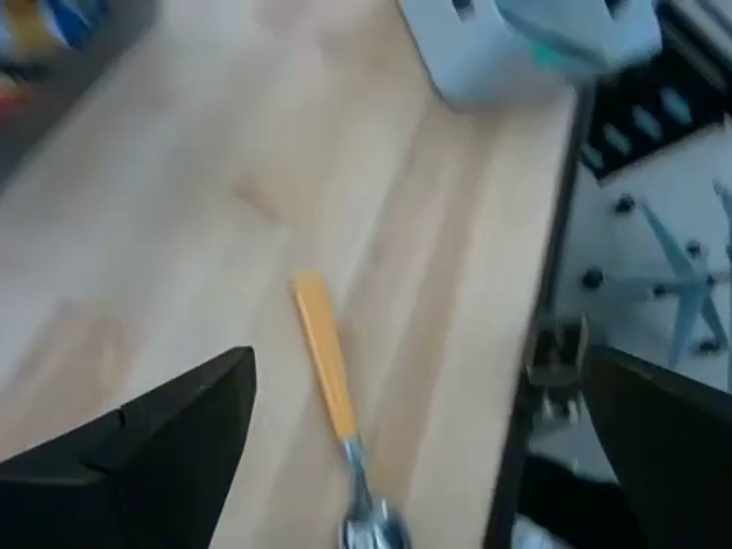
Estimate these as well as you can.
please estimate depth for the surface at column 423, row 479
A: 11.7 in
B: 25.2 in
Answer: A
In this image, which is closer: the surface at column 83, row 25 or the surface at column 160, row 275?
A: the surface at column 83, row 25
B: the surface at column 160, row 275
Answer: A
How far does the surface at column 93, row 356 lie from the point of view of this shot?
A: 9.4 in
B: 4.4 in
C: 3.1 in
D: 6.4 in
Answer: A
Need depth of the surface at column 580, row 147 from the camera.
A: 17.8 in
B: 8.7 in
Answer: A
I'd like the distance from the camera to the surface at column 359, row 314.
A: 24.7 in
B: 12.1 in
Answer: B
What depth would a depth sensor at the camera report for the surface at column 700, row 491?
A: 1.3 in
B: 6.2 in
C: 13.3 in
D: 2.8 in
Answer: D
